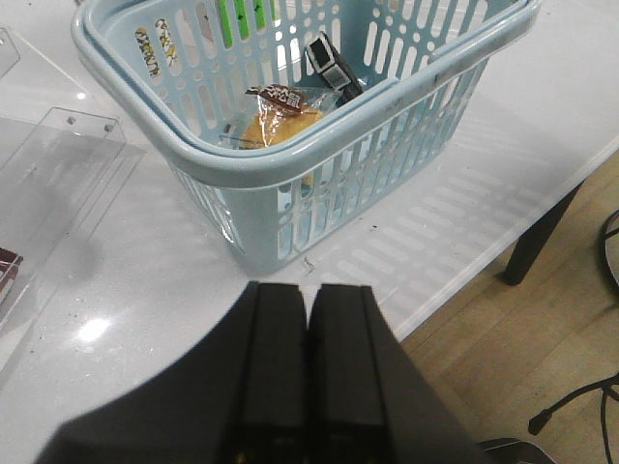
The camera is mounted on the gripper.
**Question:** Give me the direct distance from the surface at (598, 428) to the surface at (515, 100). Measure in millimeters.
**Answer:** 928 millimeters

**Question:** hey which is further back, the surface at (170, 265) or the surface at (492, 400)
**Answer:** the surface at (492, 400)

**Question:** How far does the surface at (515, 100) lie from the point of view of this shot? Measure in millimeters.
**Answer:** 561 millimeters

